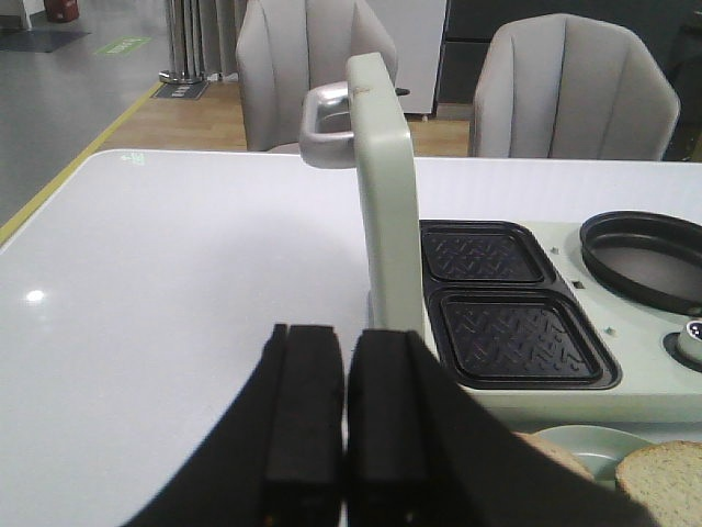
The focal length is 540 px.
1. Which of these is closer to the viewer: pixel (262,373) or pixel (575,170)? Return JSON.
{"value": "pixel (262,373)"}
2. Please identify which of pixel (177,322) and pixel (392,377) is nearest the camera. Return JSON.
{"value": "pixel (392,377)"}
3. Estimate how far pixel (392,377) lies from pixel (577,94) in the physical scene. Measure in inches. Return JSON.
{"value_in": 55.5}
